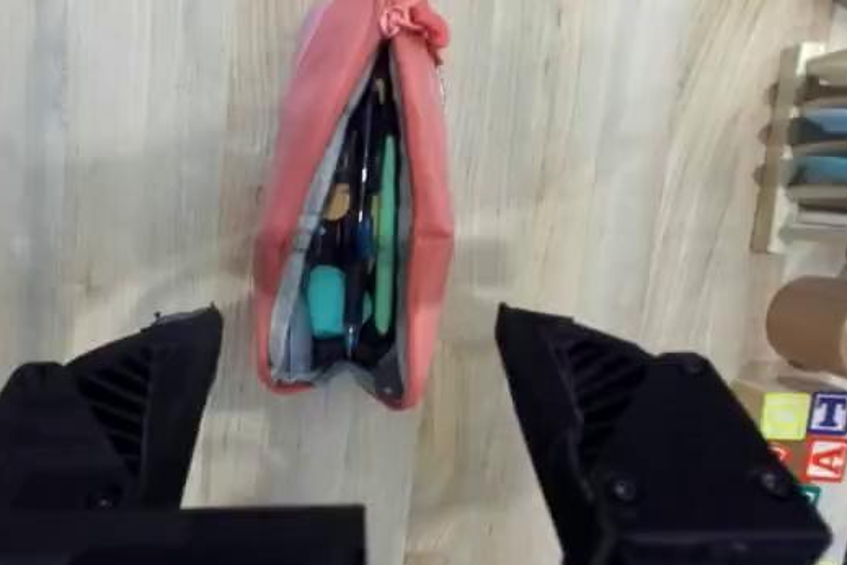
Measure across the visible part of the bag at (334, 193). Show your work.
Physical size ≈ 9.0 cm
Edges: (266, 185), (451, 209)
Size in the image = √((451 − 266)² + (209 − 185)²) = 187 px
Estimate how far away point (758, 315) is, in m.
0.392
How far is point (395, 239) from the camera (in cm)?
32.5
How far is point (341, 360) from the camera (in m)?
0.338
